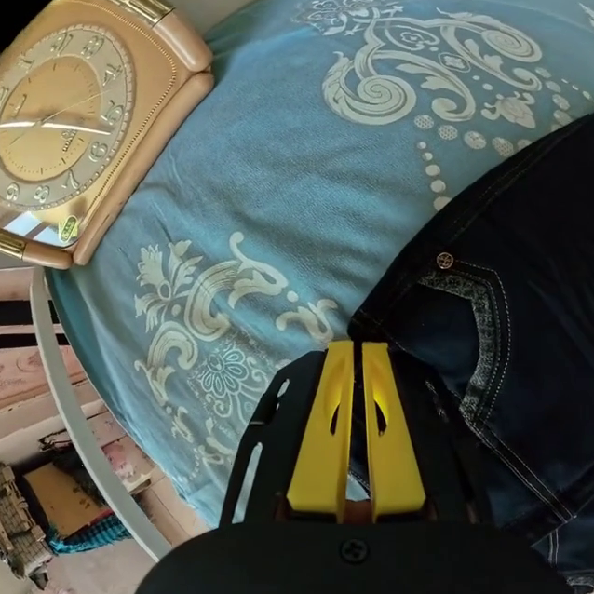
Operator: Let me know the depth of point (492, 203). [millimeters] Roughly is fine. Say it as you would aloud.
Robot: One hundred sixty-one millimetres
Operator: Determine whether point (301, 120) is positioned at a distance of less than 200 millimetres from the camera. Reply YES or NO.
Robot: NO
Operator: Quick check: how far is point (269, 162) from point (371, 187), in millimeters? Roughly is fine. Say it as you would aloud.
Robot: One hundred eight millimetres
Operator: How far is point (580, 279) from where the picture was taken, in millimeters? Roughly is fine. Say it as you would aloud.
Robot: One hundred twenty-seven millimetres
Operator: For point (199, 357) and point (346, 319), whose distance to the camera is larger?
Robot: Point (199, 357)
